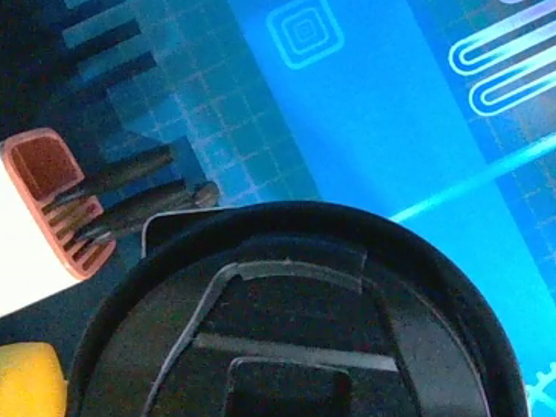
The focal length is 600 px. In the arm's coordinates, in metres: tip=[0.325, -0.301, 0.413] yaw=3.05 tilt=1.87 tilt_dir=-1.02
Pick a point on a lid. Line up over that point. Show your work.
Lid: pixel (300, 382)
Where the gripper would land: (353, 378)
Gap right in the picture ≈ -0.002 m
Gap up in the picture ≈ 0.005 m
Picture right, in the arm's axes = (cos(yaw), sin(yaw)) = (cos(3.05), sin(3.05)) = (-0.996, 0.091)
Picture up, in the arm's axes = (-sin(yaw), cos(yaw)) = (-0.091, -0.996)
Move = gap right × picture right + gap up × picture up = -0.002 × (-0.996, 0.091) + 0.005 × (-0.091, -0.996) = (0.002, -0.005) m
Target = tip + move = (0.325, -0.301) + (0.002, -0.005) = (0.327, -0.306) m
Distance to move = √(0.002² + (-0.005)²) = 0.005 m
Lined up to begin with (within 0.02 m)? 0.005 < 0.02, so yes
